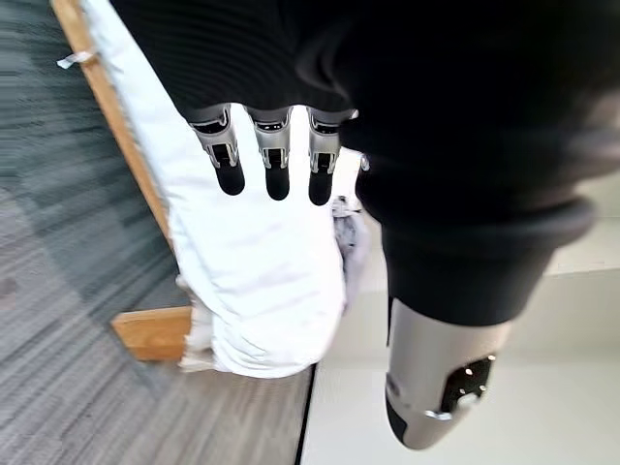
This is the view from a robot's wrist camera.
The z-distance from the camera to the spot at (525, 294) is 6.5 cm.
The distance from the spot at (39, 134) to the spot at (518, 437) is 204.6 cm.
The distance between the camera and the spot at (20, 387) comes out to 53.9 cm.
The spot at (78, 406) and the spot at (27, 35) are 78.5 cm apart.
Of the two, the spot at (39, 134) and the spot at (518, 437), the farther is the spot at (518, 437).
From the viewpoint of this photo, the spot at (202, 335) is 65.0 cm away.
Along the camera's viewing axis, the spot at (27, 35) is 61.1 cm out.
